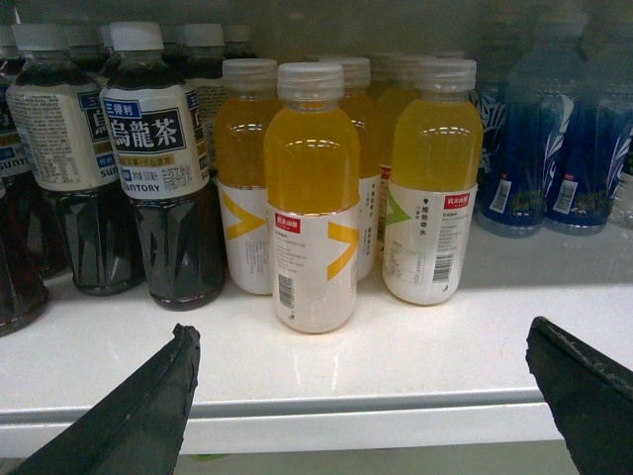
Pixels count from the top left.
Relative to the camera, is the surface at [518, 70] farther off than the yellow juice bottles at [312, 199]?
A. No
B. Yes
B. Yes
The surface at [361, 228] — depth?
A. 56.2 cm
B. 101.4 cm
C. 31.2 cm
C. 31.2 cm
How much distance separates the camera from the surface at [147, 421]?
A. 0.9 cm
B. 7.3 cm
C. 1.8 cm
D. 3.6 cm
B. 7.3 cm
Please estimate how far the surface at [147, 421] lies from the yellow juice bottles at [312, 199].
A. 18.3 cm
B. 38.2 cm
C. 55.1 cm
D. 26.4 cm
A. 18.3 cm
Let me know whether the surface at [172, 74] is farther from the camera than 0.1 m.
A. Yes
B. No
A. Yes
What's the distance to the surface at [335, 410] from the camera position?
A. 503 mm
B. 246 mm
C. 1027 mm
B. 246 mm
